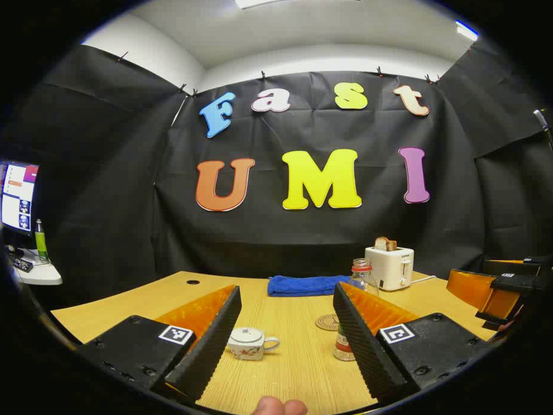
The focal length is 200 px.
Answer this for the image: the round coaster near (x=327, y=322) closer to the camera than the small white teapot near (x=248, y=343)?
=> no
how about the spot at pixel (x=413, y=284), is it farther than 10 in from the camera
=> yes
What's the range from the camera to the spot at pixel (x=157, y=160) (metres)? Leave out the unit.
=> 0.899
